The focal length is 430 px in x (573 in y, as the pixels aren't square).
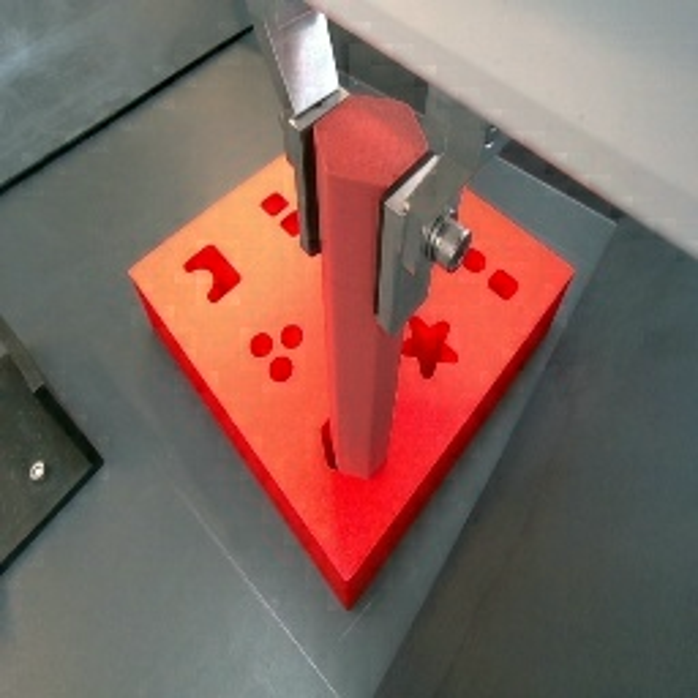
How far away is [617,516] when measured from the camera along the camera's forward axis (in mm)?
196

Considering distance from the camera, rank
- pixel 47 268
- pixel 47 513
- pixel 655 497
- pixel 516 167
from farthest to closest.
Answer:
pixel 516 167 > pixel 47 268 > pixel 47 513 > pixel 655 497

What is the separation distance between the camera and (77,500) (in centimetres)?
28.1

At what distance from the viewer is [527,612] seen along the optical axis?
0.639ft

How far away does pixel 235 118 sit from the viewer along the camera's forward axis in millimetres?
480

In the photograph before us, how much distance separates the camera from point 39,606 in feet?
0.825

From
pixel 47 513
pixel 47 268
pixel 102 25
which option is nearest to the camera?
pixel 47 513

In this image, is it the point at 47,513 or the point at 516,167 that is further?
the point at 516,167

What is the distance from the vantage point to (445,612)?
0.225 meters

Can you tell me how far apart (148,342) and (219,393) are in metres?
0.117

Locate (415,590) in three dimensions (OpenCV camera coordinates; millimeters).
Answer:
(44, 107, 251)

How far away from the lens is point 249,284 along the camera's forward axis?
297 mm

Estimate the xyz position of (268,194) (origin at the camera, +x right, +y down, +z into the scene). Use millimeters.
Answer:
(-58, -93, 342)

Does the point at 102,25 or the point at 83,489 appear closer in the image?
the point at 83,489

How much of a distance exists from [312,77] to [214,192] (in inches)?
12.64

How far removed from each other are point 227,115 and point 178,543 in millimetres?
364

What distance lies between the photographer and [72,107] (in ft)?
1.510

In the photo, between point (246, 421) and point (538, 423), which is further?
point (538, 423)

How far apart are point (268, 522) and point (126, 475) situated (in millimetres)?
103

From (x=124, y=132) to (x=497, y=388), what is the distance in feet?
1.459

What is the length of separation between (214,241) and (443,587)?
0.236m

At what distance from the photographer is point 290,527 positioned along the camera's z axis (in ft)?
0.874

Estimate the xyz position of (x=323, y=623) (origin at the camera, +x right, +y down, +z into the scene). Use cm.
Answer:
(-1.0, 11.9, 24.4)
